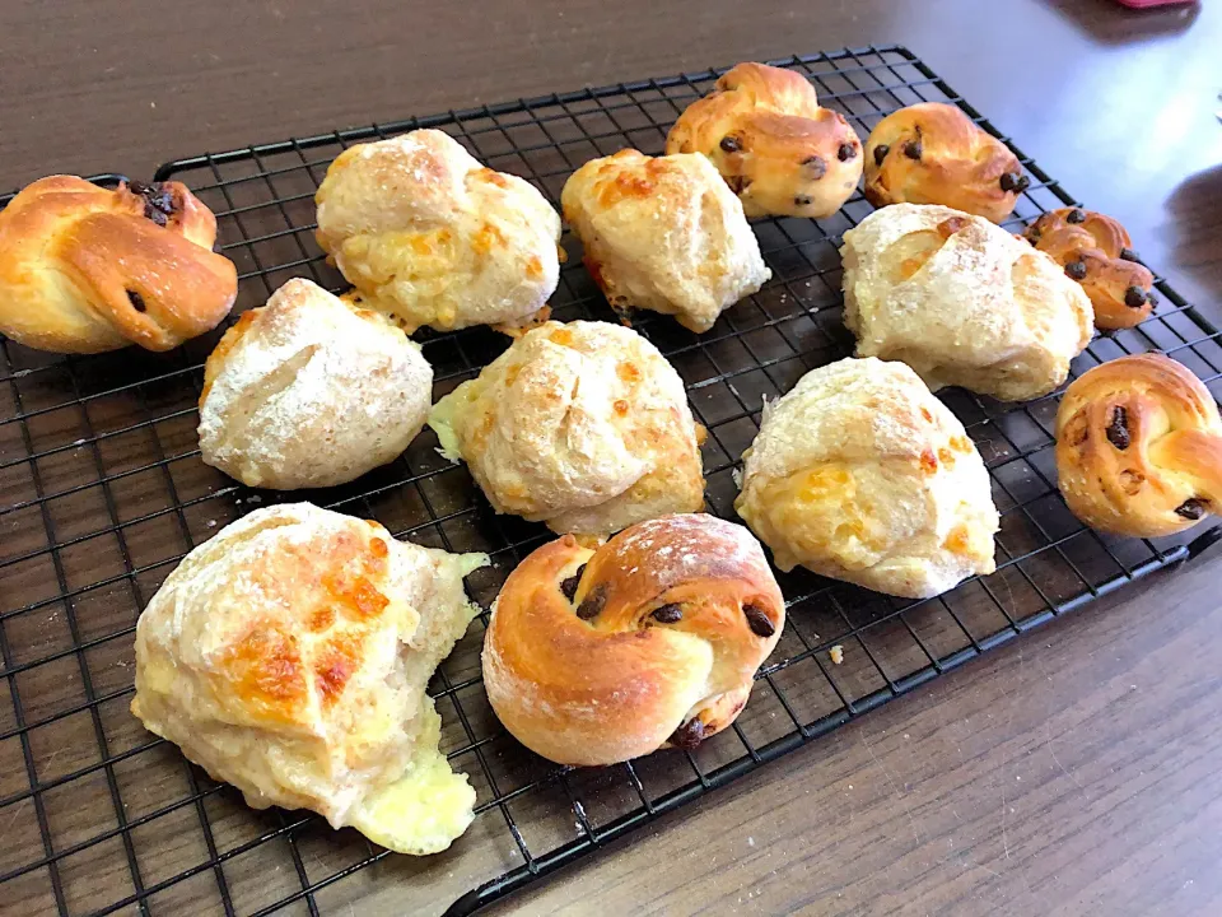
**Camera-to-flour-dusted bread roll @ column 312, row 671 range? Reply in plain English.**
Close to 282 millimetres.

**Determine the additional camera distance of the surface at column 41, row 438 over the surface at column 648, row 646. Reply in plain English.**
Looks like 60 millimetres.

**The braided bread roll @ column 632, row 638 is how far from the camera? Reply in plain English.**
Somewhere near 294 millimetres.

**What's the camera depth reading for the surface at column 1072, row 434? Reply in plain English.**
Maybe 375 millimetres.

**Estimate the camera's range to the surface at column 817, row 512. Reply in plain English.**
The surface at column 817, row 512 sits about 335 millimetres away.

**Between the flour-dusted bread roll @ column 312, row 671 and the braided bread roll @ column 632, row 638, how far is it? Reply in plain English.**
Estimated: 74 millimetres.

